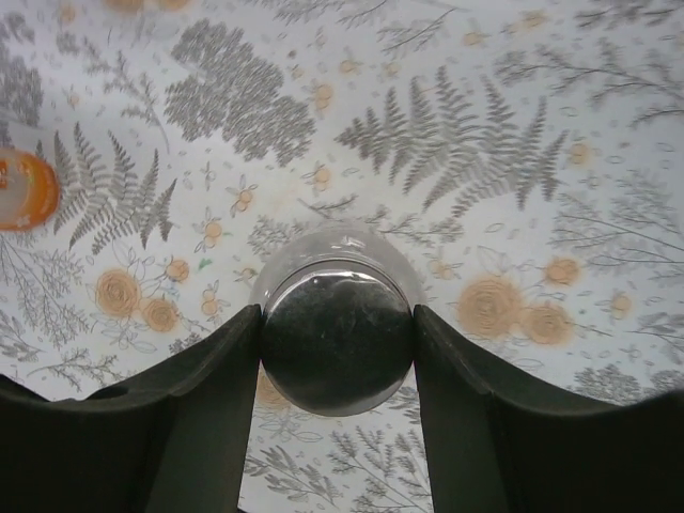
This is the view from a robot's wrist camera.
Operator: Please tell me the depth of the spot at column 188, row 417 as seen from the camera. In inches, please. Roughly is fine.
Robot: 3 in.
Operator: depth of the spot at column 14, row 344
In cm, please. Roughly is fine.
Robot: 36 cm.
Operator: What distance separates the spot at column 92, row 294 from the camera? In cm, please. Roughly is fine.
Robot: 34 cm.
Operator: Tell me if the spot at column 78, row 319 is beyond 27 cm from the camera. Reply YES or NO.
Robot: YES.
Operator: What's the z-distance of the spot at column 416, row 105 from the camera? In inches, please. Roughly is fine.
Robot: 12 in.
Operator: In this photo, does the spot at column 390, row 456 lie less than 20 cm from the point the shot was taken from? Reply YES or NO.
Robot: NO.
